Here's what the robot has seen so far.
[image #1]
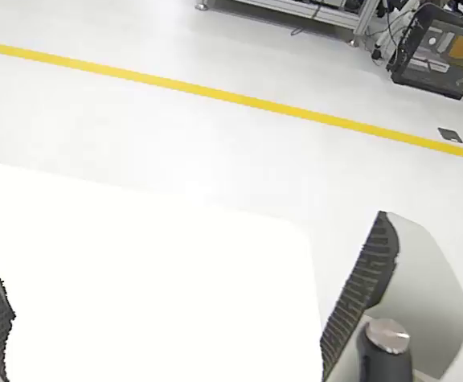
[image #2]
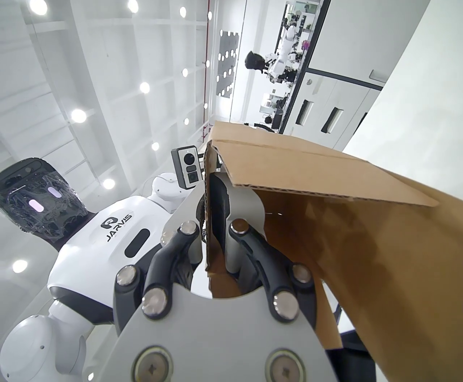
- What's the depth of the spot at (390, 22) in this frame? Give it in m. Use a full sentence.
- From the viewpoint of this photo, the spot at (390, 22) is 0.49 meters away.
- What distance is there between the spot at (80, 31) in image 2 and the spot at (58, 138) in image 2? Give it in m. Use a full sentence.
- The distance from the spot at (80, 31) in image 2 to the spot at (58, 138) in image 2 is 1.56 meters.
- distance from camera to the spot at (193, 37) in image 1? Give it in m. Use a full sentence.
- In camera coordinates, the spot at (193, 37) in image 1 has a depth of 2.42 meters.
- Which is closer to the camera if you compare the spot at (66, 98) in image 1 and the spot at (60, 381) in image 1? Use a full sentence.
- Comparing how far the spot at (66, 98) in image 1 and the spot at (60, 381) in image 1 are from the camera, the nearer is the spot at (60, 381) in image 1.
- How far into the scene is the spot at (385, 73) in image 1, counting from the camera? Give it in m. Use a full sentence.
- The camera sees the spot at (385, 73) in image 1 at a depth of 2.68 meters.
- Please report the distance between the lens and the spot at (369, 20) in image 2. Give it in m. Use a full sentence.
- The spot at (369, 20) in image 2 sits 0.51 meters from the camera.
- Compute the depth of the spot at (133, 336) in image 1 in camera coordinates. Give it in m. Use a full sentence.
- The spot at (133, 336) in image 1 lies at roughly 0.32 meters from the camera.
